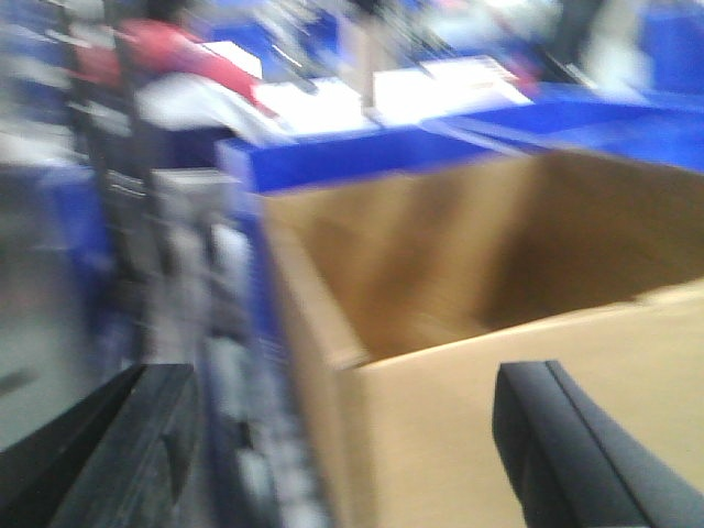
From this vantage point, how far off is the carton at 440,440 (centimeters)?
26.3 centimeters
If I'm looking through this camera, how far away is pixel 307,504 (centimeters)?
44.4 centimeters
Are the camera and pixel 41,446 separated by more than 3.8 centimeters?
yes
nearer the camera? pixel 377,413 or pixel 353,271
pixel 377,413
